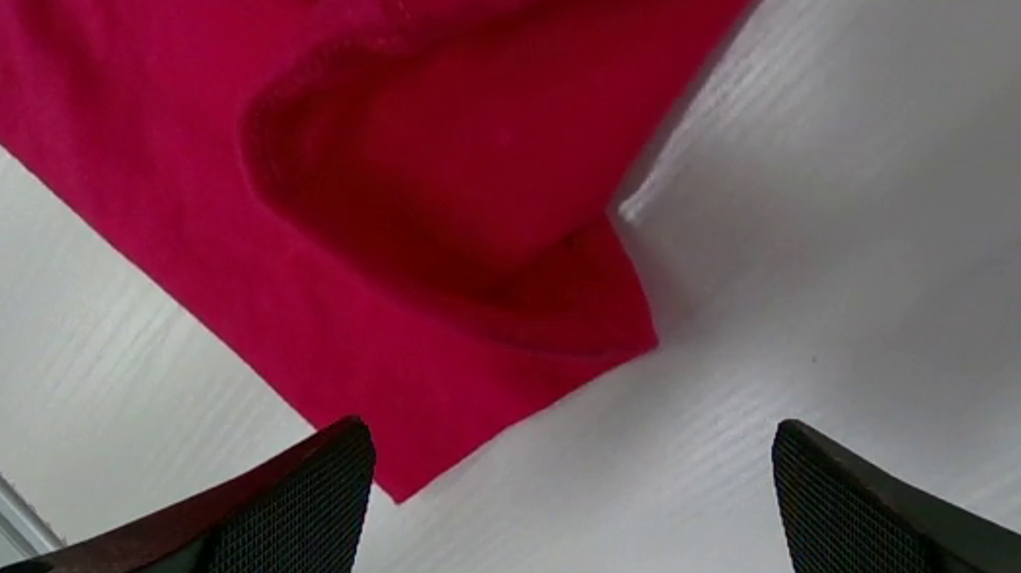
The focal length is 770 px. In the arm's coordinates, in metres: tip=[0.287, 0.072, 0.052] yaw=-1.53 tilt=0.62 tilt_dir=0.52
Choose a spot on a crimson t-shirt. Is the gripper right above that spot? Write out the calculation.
Crimson t-shirt: at (189, 211)
Where the gripper would land: (623, 367)
Offset right in the image ≈ -0.120 m
Offset up in the image ≈ 0.033 m
Image right, in the arm's axes = (cos(yaw), sin(yaw)) = (cos(-1.53), sin(-1.53)) = (0.041, -0.999)
Image up, in the arm's axes = (-sin(yaw), cos(yaw)) = (0.999, 0.041)
Move = offset right * image right + offset up * image up = -0.120 * (0.041, -0.999) + 0.033 * (0.999, 0.041) = (0.028, 0.121) m
Target = tip + move = (0.287, 0.072) + (0.028, 0.121) = (0.315, 0.193) m
Length of the move = sqrt(0.028^2 + 0.121^2) = 0.124 m
Lined up (within 0.02 m)? 0.124 >= 0.02, so no
